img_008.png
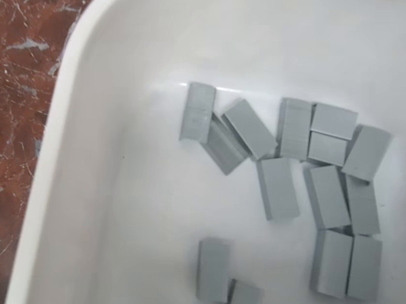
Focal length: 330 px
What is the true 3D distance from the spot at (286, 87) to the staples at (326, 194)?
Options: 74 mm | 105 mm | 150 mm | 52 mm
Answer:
52 mm
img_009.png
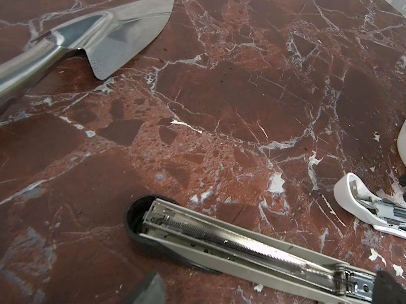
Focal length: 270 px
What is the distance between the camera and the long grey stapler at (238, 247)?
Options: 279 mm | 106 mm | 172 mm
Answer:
172 mm
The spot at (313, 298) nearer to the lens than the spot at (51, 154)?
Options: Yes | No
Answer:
Yes
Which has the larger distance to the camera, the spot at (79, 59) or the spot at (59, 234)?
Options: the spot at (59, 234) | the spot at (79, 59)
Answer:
the spot at (79, 59)
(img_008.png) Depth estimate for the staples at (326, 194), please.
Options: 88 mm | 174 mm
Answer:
174 mm
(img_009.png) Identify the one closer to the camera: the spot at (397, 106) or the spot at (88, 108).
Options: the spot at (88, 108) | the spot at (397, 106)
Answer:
the spot at (88, 108)
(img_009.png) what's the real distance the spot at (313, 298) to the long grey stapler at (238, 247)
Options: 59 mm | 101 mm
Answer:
59 mm
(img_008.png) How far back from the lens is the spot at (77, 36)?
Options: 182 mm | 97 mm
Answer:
97 mm
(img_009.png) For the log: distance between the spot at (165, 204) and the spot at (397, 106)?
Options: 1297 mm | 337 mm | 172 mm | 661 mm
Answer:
337 mm
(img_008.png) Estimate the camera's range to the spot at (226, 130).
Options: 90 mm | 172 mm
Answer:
172 mm
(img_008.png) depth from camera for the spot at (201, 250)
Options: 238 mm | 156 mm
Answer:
156 mm
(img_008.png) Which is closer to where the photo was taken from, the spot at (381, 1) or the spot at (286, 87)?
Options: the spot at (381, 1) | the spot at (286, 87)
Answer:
the spot at (381, 1)
